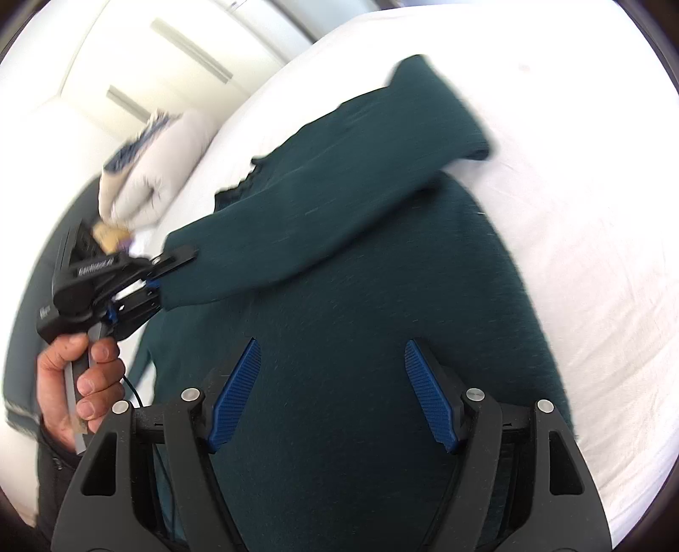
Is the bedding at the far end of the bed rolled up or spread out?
Rolled up
Tell me the distance from the camera to the dark green knit sweater seen at (361, 340). [centimeters] No need to be exact.
About 15 cm.
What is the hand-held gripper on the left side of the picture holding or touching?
The end of a dark green sleeve
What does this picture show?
A dark green long-sleeved garment lies on a white bed sheet with one sleeve folded across it, while a hand holds a black gripper device at the left and another gripper's jaws are in the foreground.
50 cm — is the spot at pixel (275, 212) closer than that to the camera?
Yes.
